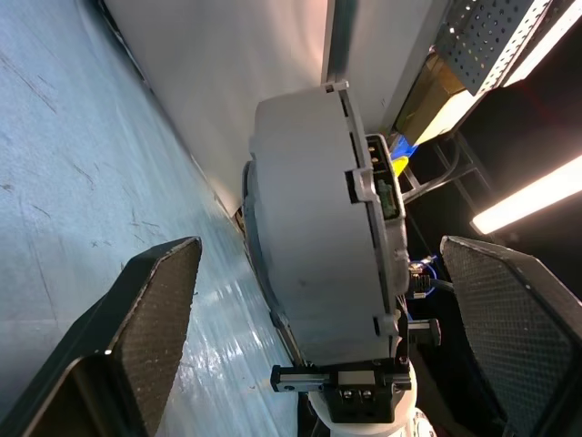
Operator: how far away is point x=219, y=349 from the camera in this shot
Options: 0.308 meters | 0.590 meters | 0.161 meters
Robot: 0.308 meters
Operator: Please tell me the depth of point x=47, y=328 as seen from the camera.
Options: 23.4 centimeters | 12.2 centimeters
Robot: 12.2 centimeters
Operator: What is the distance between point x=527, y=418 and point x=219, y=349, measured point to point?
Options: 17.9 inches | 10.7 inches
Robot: 10.7 inches
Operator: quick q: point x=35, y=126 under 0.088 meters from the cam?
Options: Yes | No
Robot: No
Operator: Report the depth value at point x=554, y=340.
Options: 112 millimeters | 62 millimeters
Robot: 62 millimeters
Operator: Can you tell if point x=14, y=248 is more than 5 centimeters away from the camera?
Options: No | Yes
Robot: Yes
